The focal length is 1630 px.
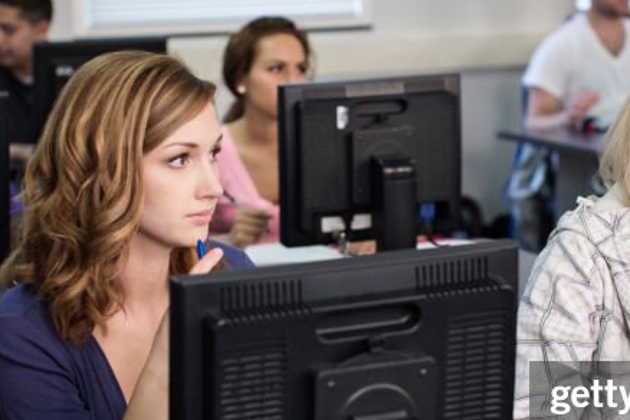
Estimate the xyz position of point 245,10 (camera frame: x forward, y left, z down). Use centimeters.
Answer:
(652, 28, -79)

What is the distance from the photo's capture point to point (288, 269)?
153 cm

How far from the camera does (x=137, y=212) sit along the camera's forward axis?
2.05 metres

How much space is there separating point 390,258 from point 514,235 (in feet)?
15.5

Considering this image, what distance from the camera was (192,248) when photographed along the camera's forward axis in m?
2.17

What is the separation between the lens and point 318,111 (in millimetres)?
3271

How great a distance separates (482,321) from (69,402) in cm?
62

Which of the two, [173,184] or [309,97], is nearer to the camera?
[173,184]

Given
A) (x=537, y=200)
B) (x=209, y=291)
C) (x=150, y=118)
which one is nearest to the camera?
(x=209, y=291)

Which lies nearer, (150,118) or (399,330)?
(399,330)

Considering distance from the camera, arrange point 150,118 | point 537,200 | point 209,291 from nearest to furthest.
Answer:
point 209,291
point 150,118
point 537,200

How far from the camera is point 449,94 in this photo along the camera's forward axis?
11.2ft

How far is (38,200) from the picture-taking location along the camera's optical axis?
209 cm

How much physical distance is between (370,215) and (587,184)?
6.94 ft

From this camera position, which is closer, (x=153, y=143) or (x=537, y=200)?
(x=153, y=143)

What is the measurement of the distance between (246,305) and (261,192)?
269 centimetres

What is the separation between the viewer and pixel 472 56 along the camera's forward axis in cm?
673

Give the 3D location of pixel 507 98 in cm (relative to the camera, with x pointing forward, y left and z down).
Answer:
(689, -81, -47)

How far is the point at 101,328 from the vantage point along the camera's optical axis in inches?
81.3

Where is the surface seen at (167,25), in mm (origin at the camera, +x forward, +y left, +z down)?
(6368, 569, -714)

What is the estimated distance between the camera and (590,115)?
5868 millimetres

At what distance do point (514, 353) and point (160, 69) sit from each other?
67 centimetres

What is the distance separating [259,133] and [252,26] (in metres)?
0.28
